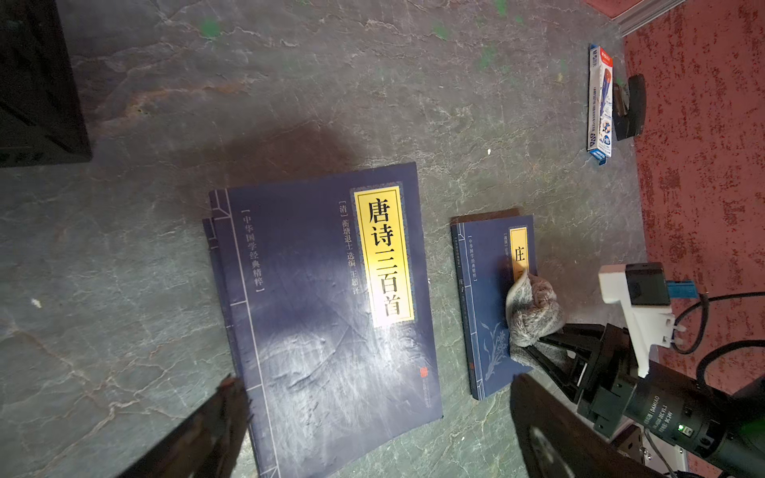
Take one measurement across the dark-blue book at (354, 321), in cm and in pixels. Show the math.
Physical size ~ 13.1 cm
Endpoints: (229, 338), (430, 311)
Size in the image = sqrt((430 - 229)**2 + (338 - 311)**2) = 203 px
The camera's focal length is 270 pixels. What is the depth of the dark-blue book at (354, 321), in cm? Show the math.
Depth = focal length * physical size / size in the image = 270 * 13.1 / 203 = 17.4 cm
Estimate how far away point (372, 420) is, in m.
0.19
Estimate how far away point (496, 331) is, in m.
0.32
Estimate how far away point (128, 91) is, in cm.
18.1
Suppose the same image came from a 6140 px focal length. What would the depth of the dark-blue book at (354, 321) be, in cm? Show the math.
Depth = focal length * physical size / size in the image = 6140 * 13.1 / 203 = 396.2 cm
